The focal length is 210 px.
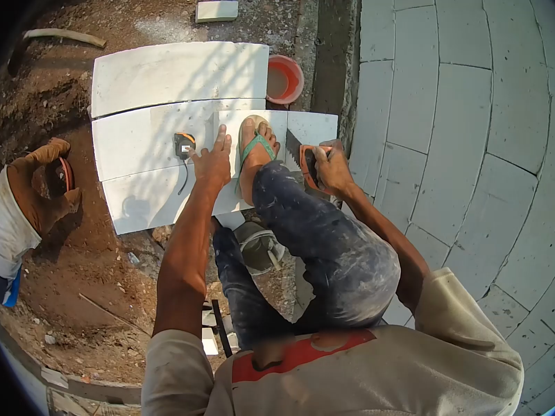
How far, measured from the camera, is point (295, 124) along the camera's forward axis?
63.2 centimetres

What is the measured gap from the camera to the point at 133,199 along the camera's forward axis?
1.904 feet

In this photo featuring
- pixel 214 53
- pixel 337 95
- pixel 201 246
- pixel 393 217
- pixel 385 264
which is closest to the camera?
pixel 385 264

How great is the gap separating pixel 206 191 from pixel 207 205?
32 millimetres

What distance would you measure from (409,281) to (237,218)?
93.2 cm

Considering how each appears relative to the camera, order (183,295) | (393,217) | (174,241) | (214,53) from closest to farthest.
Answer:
1. (183,295)
2. (174,241)
3. (214,53)
4. (393,217)

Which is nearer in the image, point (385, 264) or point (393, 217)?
point (385, 264)

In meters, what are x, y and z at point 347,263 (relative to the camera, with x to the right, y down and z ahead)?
(0.076, 0.062, 0.220)

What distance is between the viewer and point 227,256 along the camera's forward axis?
89.9 cm

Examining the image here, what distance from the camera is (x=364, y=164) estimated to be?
2.850 feet

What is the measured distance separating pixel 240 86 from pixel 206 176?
0.369m

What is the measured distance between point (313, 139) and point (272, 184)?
325 millimetres

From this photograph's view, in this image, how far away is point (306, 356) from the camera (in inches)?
8.51

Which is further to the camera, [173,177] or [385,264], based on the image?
[173,177]

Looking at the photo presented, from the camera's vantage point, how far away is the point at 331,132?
0.697 metres

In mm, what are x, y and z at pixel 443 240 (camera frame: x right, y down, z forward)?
(551, 113, 553)

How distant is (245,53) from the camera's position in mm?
549

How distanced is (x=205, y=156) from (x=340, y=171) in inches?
12.32

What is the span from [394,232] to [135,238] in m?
1.220

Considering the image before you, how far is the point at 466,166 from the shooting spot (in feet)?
1.449

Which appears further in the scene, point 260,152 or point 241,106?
point 241,106

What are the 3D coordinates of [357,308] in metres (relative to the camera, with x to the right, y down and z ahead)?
(0.093, 0.120, 0.221)

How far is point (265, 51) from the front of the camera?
1.866 feet
